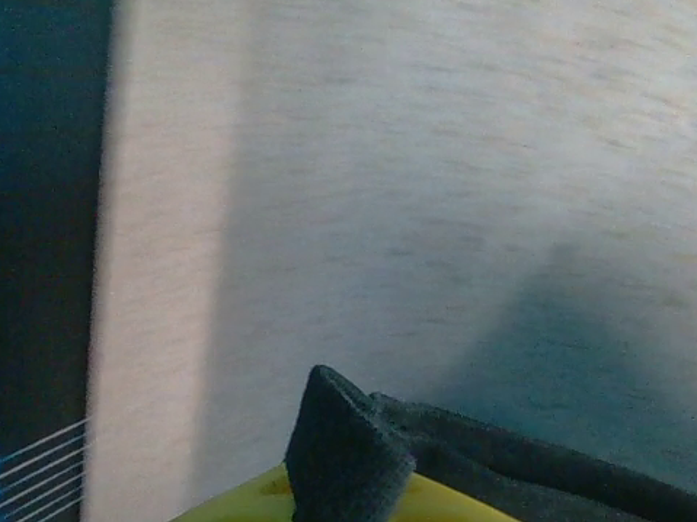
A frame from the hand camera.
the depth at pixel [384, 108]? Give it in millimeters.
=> ~259 millimeters
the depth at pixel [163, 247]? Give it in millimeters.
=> ~370 millimeters
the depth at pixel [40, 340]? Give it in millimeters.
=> ~409 millimeters
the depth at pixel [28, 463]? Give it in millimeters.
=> ~461 millimeters
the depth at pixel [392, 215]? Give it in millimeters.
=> ~271 millimeters
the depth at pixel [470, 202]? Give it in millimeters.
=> ~248 millimeters
